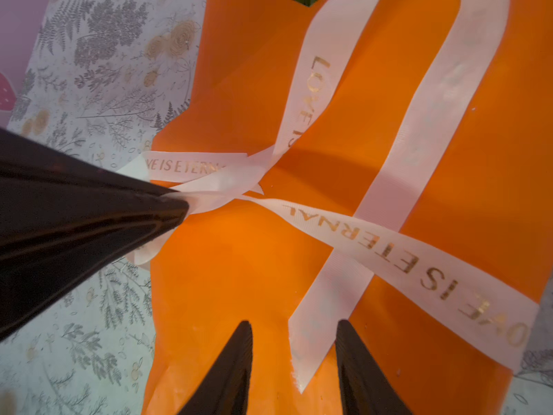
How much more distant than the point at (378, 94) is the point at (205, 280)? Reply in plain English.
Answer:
That's about 4.1cm.
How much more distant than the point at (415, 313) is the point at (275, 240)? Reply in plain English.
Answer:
That's about 3.8cm.
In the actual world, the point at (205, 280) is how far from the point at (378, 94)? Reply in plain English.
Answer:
Just about 15.1cm.
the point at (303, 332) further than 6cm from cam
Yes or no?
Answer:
Yes.
